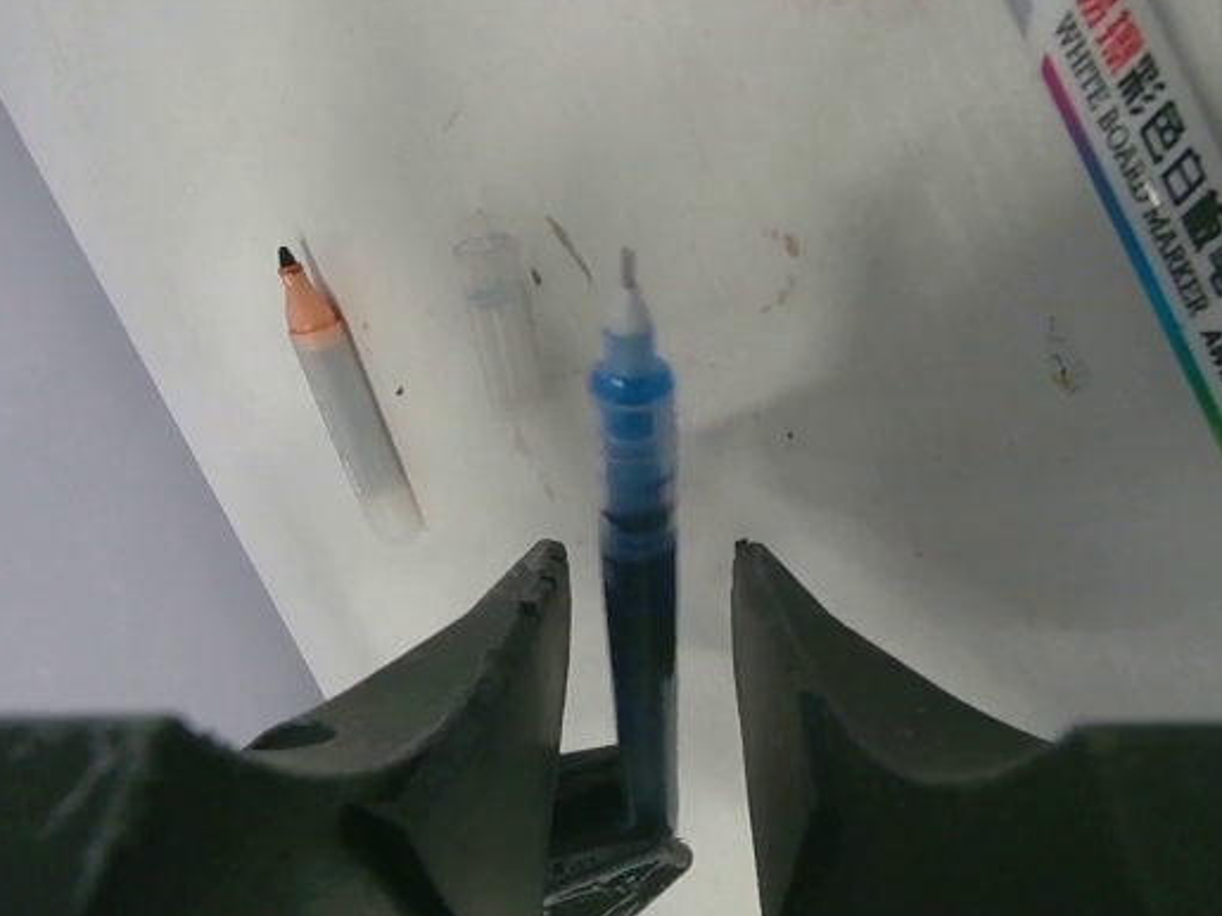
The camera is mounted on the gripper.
### the depth at the blue pen at (634, 376)?
Roughly 9.3 centimeters from the viewpoint.

### How long is the blue pen at (634, 376)?
9.7 centimeters, roughly.

